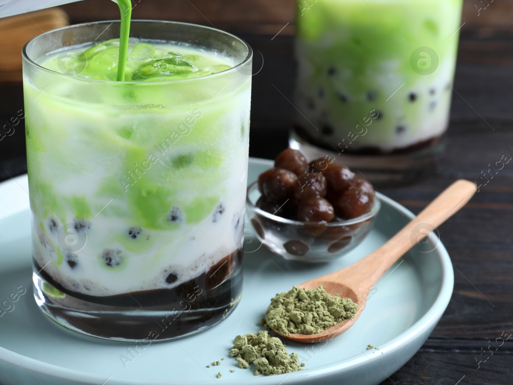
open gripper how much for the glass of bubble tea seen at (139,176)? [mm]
77 millimeters.

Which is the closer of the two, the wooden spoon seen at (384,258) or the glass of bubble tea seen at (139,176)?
The glass of bubble tea.

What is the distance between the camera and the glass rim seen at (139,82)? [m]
0.366 meters.

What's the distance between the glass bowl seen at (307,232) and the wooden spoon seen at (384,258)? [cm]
3.3 centimeters.

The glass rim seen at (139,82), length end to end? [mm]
82 millimeters.

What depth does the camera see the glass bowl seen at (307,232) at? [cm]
44.0 centimeters.

